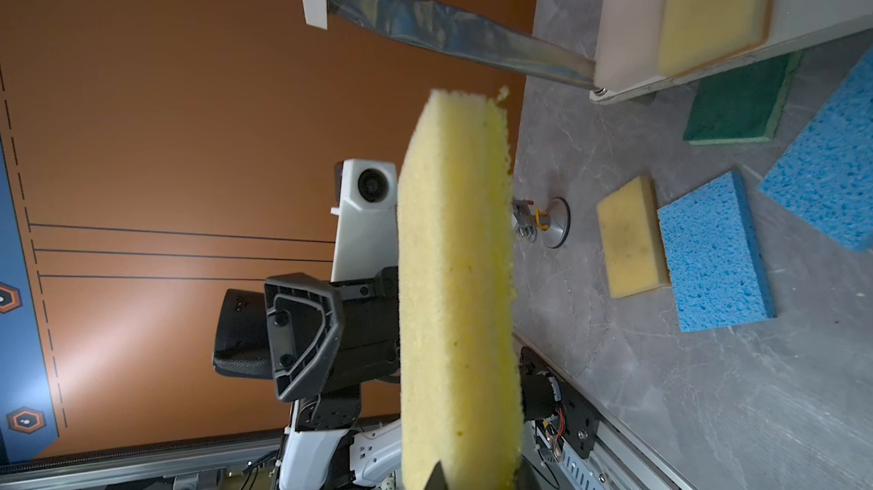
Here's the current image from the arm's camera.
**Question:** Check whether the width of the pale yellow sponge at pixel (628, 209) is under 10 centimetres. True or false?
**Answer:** true

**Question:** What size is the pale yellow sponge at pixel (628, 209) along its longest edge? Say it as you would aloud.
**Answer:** eleven centimetres

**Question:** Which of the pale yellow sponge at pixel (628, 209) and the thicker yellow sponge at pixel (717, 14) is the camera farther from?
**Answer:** the pale yellow sponge

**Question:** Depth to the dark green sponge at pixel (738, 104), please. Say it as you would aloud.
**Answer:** twenty-eight centimetres

